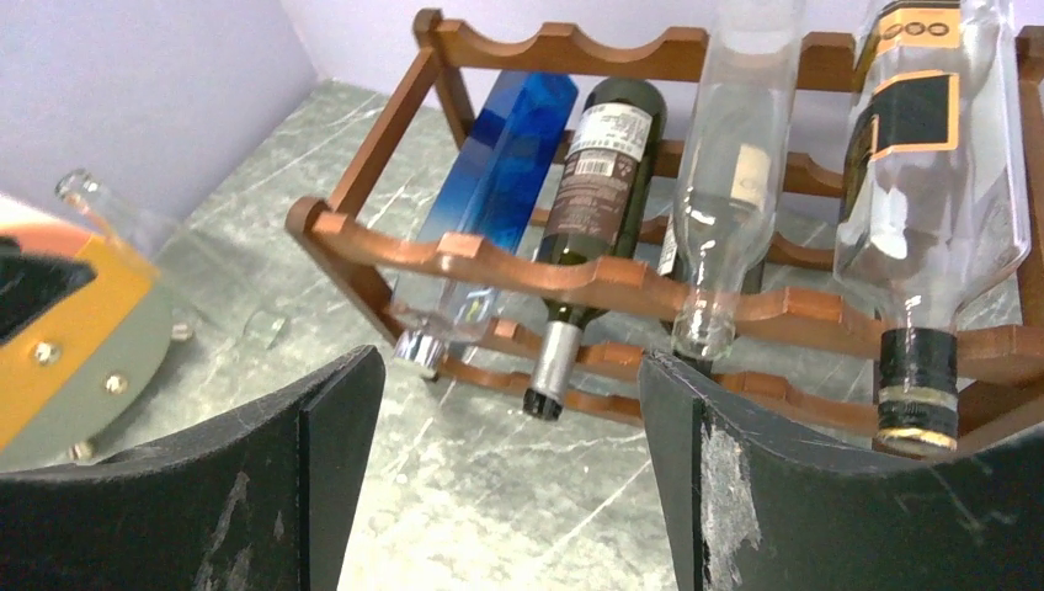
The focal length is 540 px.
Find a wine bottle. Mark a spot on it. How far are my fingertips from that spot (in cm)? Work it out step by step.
Where the fingertips would meet: at (511, 360), depth ≈ 14.9 cm
Wine bottle: at (734, 159), depth ≈ 28.8 cm
Ahead = object depth − fingertip depth = 28.8 − 14.9 = 13.9 cm
Right of the fingertips ≈ 11.5 cm
Down from the fingertips ≈ -9.1 cm
Distance = √(ahead² + right² + down²) = √(13.9² + 11.5² + (-9.1)²) = 20.2 cm
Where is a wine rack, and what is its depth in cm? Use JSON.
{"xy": [792, 314], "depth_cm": 26.1}
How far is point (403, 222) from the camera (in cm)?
68.6
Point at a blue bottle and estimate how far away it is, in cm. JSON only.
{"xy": [494, 181], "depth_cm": 43.0}
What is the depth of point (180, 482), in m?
0.066
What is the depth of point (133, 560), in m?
0.060
